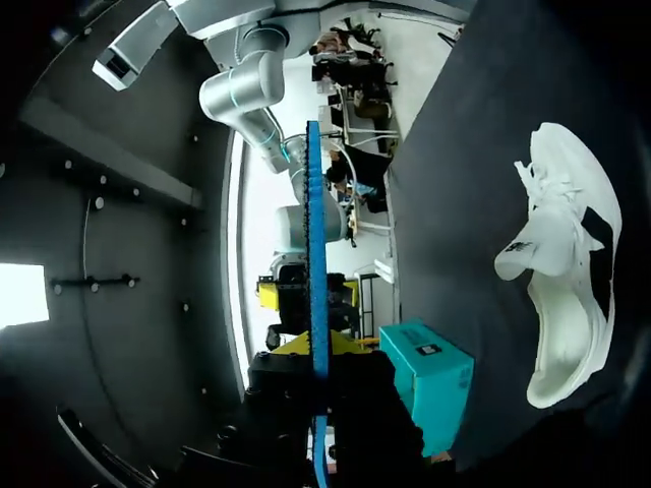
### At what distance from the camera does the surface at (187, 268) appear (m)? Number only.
2.93

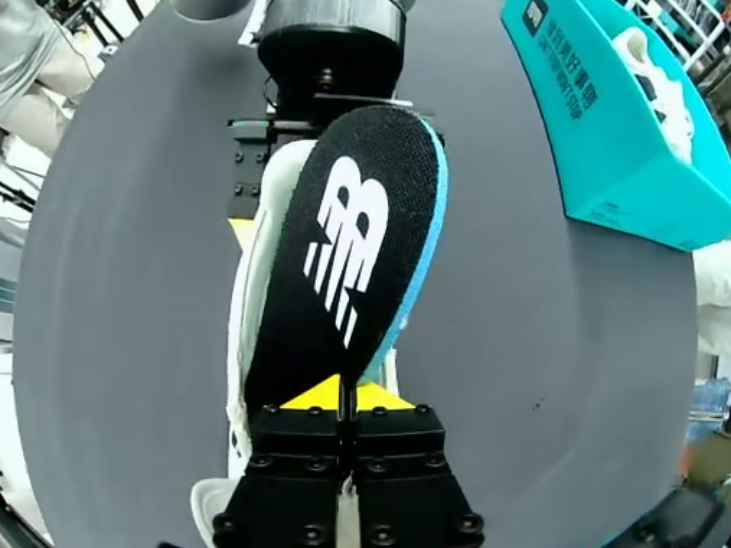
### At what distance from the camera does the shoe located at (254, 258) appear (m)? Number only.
0.14

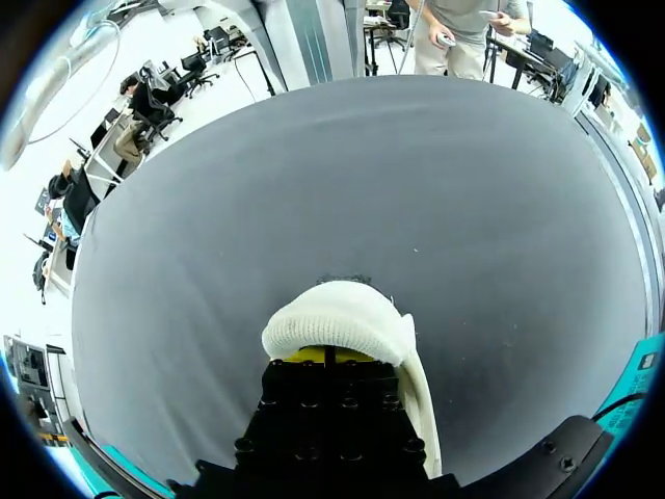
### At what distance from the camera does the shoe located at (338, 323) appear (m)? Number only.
0.08

